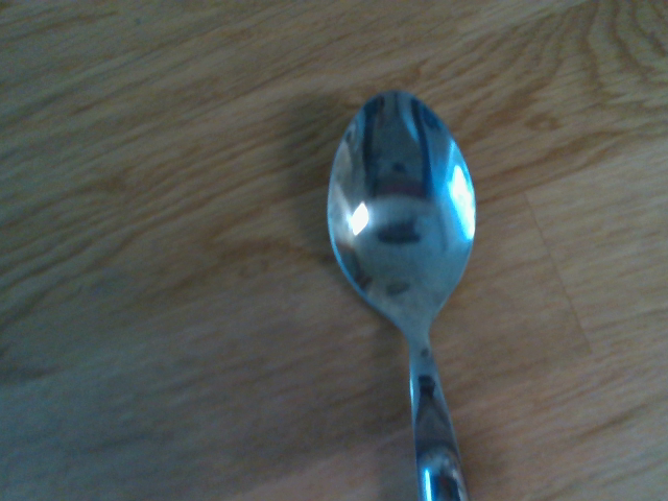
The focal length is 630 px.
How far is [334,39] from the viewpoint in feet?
0.688

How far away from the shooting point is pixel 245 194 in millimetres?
201

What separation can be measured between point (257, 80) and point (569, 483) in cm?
15.4

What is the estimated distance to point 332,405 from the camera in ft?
0.612

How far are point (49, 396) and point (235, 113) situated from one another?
0.341ft

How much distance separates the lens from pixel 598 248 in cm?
19.2

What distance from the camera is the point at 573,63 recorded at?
203 mm

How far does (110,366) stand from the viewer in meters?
0.192

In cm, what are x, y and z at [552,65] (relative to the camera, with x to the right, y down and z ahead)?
(6.9, -5.7, 20.4)

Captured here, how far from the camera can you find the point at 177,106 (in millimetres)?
208

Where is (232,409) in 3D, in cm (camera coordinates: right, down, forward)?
(-3.0, 4.9, 18.8)

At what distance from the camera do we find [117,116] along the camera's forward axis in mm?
208

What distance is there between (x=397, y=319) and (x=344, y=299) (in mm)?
19

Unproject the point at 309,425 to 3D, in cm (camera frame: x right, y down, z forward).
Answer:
(-0.8, 5.3, 18.6)

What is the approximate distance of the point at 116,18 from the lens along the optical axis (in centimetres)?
21.6

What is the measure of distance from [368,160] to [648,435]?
0.111m

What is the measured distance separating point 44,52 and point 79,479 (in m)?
0.138

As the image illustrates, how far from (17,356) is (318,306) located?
0.093m
